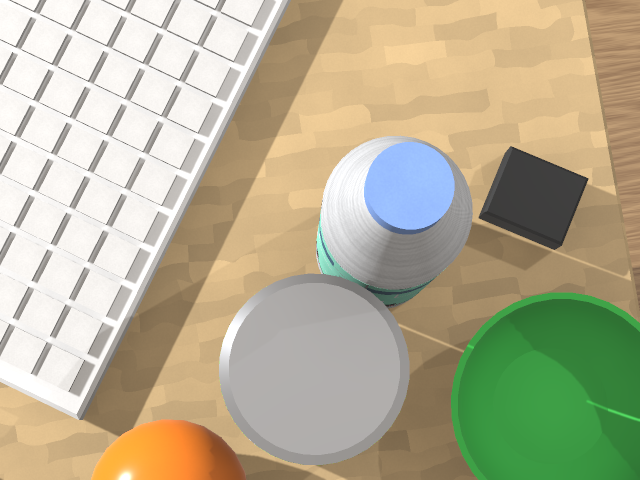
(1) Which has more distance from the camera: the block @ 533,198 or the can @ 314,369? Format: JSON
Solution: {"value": "block"}
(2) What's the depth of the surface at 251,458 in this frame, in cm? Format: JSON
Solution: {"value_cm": 60.0}
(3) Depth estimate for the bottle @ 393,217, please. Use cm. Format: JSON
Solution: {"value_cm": 43.5}
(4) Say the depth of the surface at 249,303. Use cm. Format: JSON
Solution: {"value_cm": 50.2}
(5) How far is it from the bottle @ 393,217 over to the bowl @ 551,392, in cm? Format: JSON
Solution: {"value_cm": 20.4}
